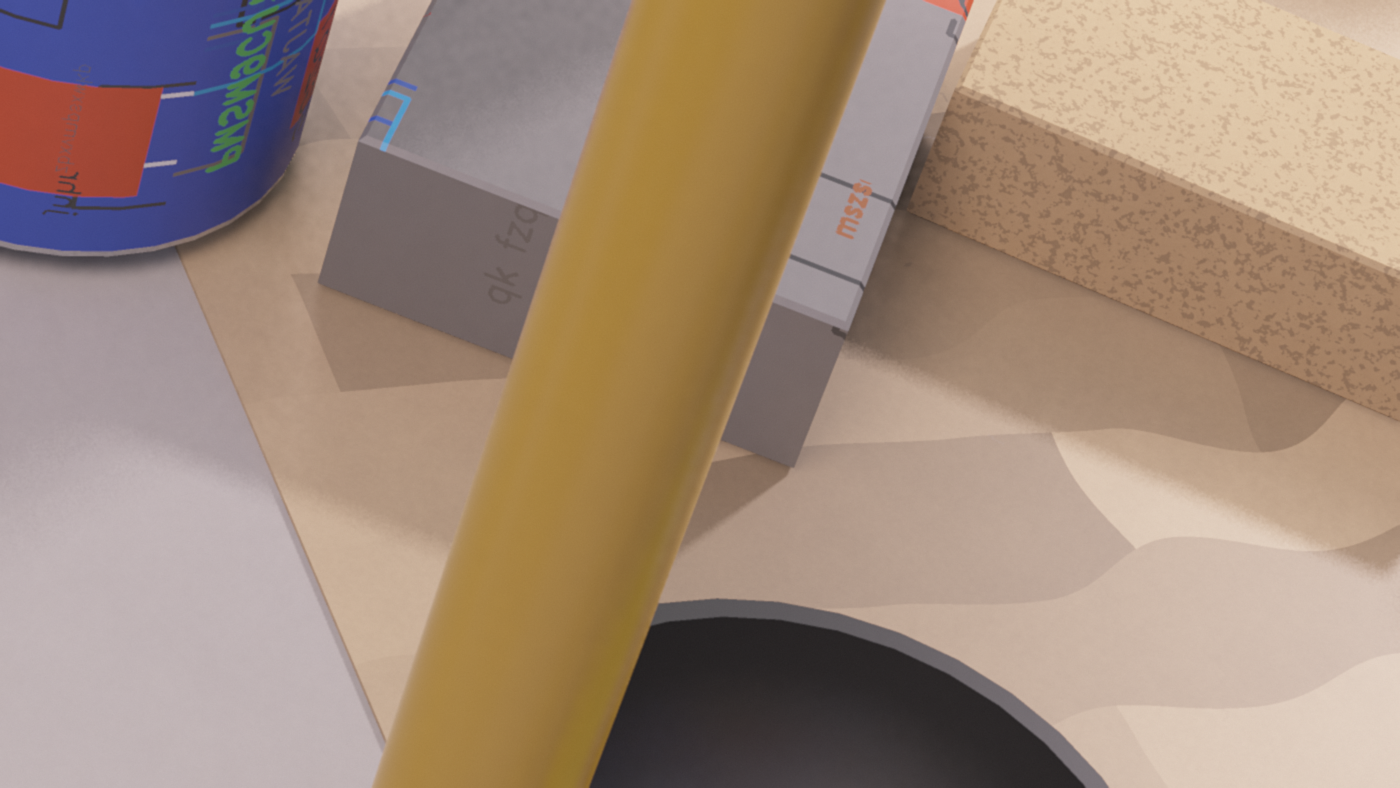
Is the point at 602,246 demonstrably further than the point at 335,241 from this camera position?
No

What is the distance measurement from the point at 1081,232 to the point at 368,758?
0.150 metres

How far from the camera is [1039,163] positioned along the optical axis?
27.70 inches

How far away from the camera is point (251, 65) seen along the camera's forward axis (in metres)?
0.649

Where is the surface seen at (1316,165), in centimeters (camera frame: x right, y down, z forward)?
(8.9, -3.3, 70.8)

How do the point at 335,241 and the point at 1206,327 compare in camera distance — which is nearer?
the point at 335,241

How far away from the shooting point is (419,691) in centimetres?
42.8

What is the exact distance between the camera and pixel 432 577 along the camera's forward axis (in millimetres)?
642

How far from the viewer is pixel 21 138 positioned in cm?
64.5

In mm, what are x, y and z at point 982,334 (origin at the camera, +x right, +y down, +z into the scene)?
(41, -9, 703)

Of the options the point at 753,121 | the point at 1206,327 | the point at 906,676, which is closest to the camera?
the point at 753,121

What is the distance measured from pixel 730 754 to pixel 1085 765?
0.045 metres

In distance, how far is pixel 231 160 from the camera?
662 mm

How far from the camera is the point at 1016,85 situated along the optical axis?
2.307 feet

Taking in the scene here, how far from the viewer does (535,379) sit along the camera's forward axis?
400 millimetres

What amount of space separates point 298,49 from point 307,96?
1.8 cm

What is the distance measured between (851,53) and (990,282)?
340mm

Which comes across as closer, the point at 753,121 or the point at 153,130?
the point at 753,121

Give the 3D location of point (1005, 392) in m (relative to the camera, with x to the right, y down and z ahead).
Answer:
(0.043, 0.000, 0.696)

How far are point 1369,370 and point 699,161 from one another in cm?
34.6

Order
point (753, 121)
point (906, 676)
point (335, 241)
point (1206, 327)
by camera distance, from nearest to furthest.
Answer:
point (753, 121) → point (906, 676) → point (335, 241) → point (1206, 327)

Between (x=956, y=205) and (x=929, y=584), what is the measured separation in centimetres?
7.2

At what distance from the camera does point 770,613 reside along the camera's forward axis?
608 mm
